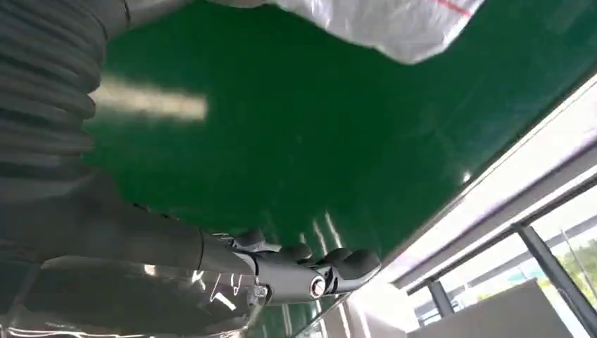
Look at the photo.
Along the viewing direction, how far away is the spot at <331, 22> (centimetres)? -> 34.8 cm
